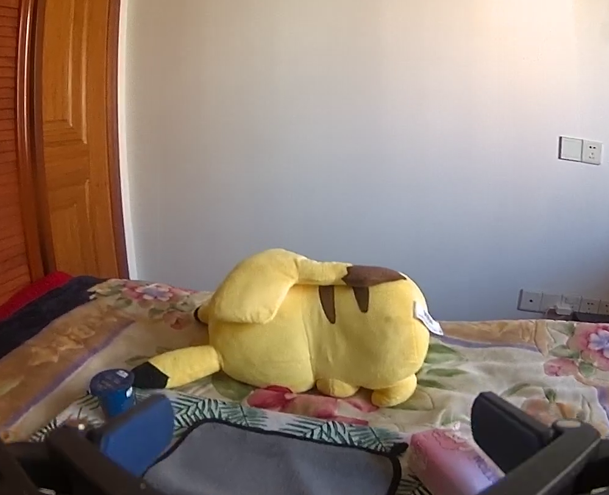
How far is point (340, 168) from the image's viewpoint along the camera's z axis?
5.546ft

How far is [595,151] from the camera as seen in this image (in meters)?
1.361

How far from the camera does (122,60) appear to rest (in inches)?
72.30

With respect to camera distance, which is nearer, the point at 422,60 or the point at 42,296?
the point at 42,296

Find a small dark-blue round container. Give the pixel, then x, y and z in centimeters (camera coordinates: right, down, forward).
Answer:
[113,388], at (-27.7, 19.6, 58.5)

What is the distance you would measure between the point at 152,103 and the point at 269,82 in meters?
0.560

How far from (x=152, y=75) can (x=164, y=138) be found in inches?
11.77

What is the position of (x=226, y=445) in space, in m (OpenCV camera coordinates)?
(-0.106, 0.261, 0.554)

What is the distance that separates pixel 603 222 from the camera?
4.612 feet

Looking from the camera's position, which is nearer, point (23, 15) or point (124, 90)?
point (23, 15)

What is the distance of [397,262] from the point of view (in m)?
1.711

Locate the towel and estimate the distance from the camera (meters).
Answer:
(274, 476), 0.496 meters

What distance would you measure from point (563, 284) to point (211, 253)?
1465mm

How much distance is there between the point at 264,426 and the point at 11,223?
0.751m

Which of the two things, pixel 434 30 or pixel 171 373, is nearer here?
pixel 171 373

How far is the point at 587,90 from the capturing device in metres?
1.322

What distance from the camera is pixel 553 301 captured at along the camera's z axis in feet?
5.038

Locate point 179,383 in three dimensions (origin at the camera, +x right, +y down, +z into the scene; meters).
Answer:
(-0.210, 0.222, 0.706)

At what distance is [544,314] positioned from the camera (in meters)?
1.556
